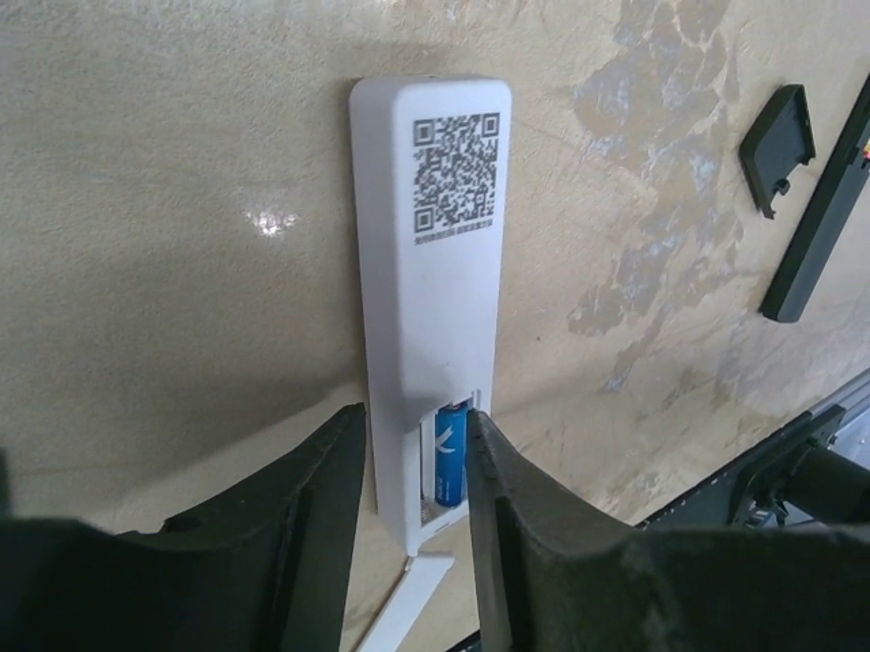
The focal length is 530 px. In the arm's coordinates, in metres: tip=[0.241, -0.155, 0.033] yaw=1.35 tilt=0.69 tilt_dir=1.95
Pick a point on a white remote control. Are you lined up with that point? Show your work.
White remote control: pixel (435, 272)
Spot straight below the gripper: (410, 414)
Error right in the picture ≈ 0.007 m
Error up in the picture ≈ 0.043 m
Picture right, in the arm's axes = (cos(yaw), sin(yaw)) = (cos(1.35), sin(1.35)) = (0.219, 0.976)
Picture up, in the arm's axes = (-sin(yaw), cos(yaw)) = (-0.976, 0.219)
Move = error right × picture right + error up × picture up = 0.007 × (0.219, 0.976) + 0.043 × (-0.976, 0.219) = (-0.040, 0.016) m
Goal = tip + move = (0.241, -0.155) + (-0.040, 0.016) = (0.201, -0.139) m
Distance to move = √((-0.040)² + 0.016²) = 0.043 m
Lined up (within 0.02 m)? 0.043 ≥ 0.02, so no
